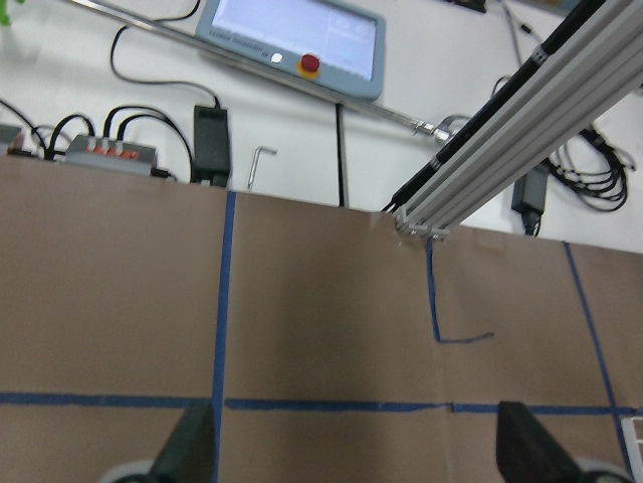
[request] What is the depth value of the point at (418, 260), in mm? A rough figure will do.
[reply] 573 millimeters
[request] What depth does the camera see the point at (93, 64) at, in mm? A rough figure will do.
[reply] 623 millimeters
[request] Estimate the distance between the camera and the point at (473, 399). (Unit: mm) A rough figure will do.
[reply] 522 millimeters
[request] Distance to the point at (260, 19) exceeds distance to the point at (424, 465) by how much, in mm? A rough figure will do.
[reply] 254 millimeters
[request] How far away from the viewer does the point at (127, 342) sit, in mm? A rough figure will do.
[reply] 429 millimeters
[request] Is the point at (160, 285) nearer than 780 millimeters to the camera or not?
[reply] Yes
